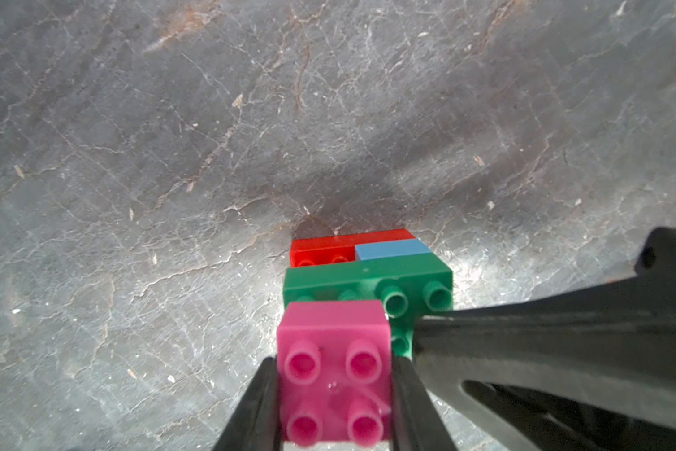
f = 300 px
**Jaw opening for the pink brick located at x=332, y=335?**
About 0.030 m, judging by the image.

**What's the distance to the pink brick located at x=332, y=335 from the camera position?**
I'd say 0.081 m.

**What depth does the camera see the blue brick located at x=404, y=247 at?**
Approximately 0.133 m.

